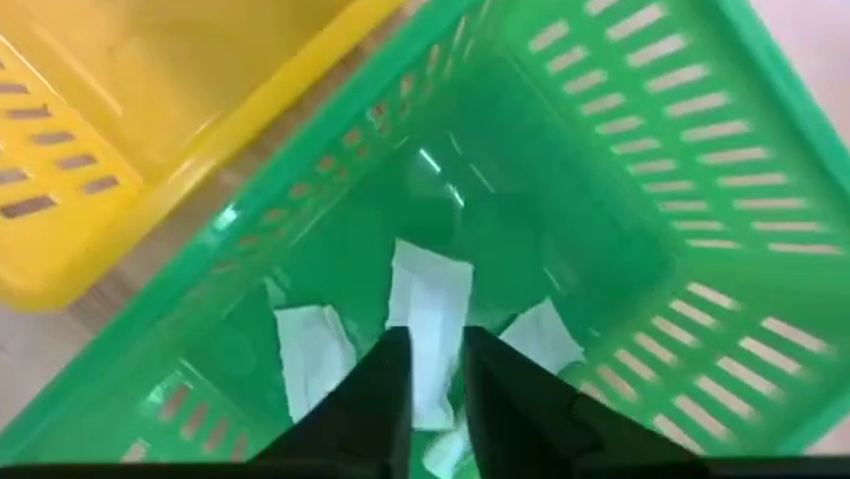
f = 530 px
Prompt: Compute the distance along the gripper's forward axis from the finger tips to the white packet at <428, 325>. Round it. Use a full sentence.
Response: The fingertips would draw level with the white packet at <428, 325> after a forward move of 0.04 metres.

